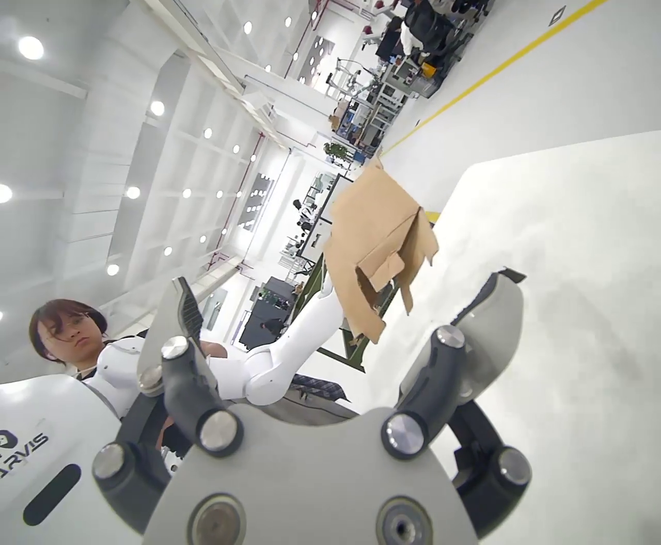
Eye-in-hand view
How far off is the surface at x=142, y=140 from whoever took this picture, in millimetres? 3736
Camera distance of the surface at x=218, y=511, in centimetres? 4.3
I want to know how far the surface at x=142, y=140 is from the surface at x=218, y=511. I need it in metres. 5.107
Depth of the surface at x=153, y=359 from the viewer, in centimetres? 7.6
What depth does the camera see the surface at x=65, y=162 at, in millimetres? 2815
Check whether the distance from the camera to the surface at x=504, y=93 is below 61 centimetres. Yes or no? no
